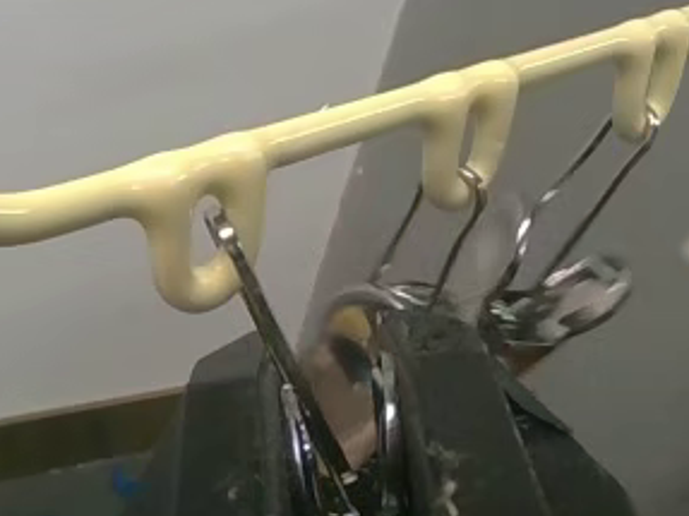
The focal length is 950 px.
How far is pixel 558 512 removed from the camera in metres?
0.071

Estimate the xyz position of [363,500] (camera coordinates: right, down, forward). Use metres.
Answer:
(0.002, 0.022, 0.084)

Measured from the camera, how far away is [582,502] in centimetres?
7.2

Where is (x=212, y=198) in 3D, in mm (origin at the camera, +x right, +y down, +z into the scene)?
(-13, -6, 98)

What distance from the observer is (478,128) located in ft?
0.417

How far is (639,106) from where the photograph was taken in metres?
0.175

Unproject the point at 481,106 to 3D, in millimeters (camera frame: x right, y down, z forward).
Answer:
(18, -19, 125)

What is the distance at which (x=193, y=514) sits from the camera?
0.070 meters

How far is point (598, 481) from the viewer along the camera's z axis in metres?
0.075

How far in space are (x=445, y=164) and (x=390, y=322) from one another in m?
0.039

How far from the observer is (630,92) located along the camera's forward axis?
17.3cm

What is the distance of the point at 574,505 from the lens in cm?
7.2

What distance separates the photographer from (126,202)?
3.58 inches
